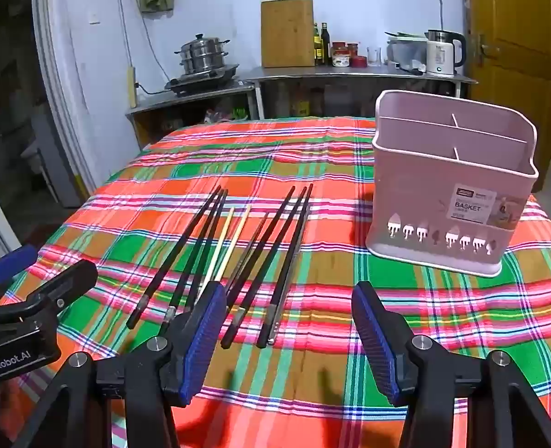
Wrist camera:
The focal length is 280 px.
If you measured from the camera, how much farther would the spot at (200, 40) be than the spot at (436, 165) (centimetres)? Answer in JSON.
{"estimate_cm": 103.5}
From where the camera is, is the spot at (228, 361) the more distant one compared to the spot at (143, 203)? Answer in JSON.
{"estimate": false}
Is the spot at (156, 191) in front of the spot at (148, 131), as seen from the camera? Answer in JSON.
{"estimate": true}
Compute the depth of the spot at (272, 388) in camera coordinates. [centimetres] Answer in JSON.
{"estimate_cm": 17.4}
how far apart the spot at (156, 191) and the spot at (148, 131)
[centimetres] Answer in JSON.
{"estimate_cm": 128.3}
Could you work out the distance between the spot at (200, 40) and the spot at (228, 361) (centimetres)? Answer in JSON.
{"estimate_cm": 151.8}
